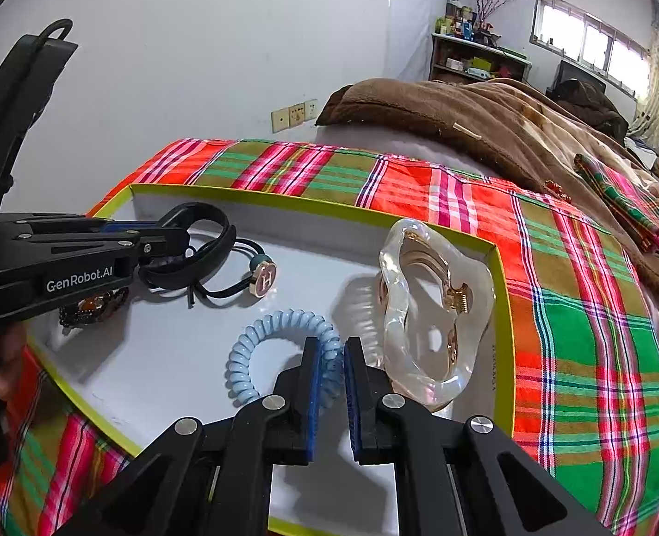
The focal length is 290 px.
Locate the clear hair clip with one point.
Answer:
(430, 317)

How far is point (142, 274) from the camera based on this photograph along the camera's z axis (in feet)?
0.46

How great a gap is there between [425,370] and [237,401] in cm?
8.9

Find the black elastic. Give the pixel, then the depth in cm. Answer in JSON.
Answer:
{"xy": [236, 287], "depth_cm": 15.2}

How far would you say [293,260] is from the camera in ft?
0.57

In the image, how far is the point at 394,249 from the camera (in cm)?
12.7

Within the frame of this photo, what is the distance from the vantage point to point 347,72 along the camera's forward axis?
113.1 cm

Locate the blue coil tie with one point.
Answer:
[282, 326]

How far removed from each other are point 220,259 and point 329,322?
0.241ft

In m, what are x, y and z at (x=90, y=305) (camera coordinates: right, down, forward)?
(-0.159, 0.024, 0.138)

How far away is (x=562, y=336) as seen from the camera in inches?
5.22

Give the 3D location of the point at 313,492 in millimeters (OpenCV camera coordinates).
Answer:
(-6, 91, 89)

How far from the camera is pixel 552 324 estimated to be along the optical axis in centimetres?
14.0

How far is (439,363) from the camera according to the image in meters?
0.13

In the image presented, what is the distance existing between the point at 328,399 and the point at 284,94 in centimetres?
112.6

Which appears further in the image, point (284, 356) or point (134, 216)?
point (134, 216)

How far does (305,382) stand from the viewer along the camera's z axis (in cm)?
8.4

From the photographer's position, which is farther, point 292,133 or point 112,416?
point 292,133

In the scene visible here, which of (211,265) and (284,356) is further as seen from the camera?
(211,265)

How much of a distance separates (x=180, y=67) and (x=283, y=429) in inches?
36.28
